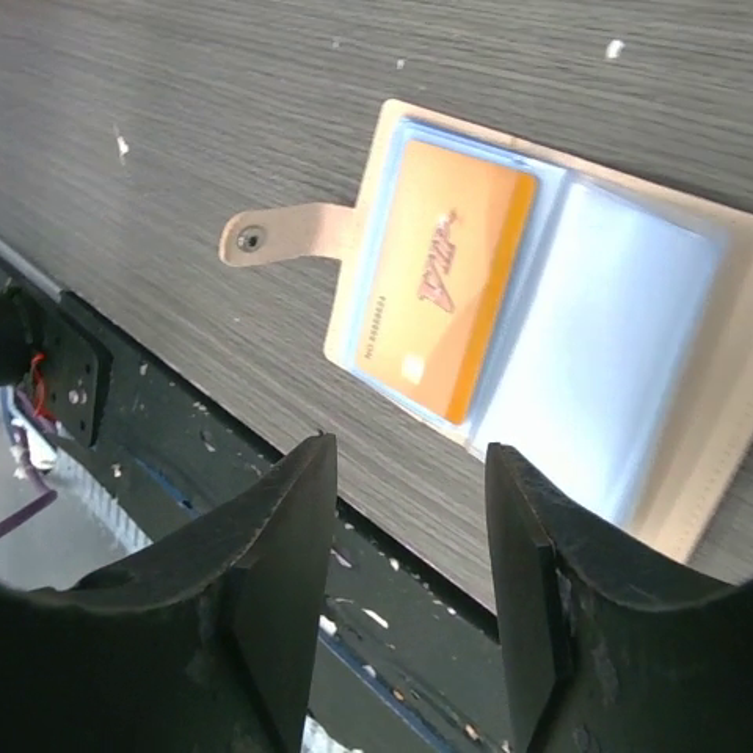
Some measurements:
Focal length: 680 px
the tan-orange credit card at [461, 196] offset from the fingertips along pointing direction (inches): 4.1
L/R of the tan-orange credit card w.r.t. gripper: right
